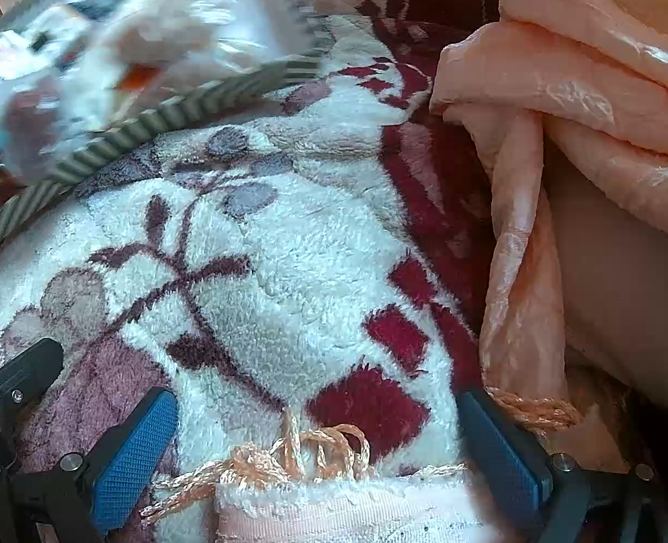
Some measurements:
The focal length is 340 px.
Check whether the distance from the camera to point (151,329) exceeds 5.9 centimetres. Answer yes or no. yes
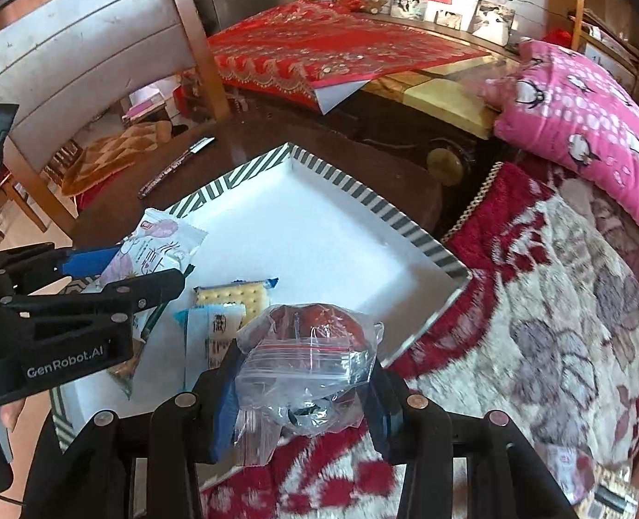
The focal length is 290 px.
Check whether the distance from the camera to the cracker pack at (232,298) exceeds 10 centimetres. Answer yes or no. yes
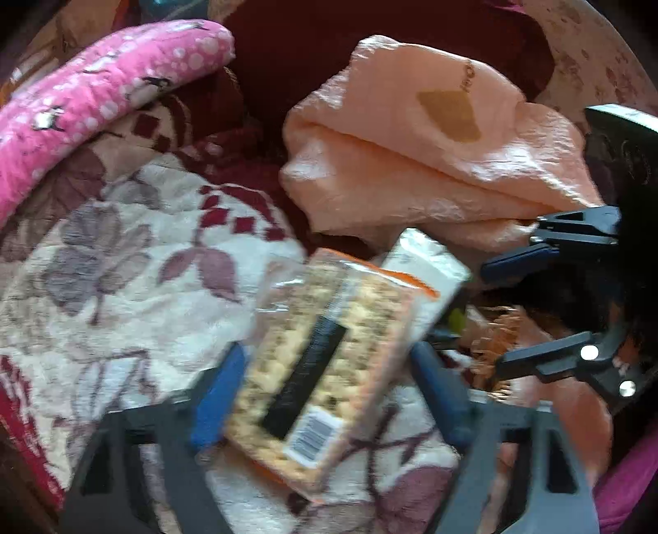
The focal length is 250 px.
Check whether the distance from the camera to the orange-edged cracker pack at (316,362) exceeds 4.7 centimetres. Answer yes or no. yes
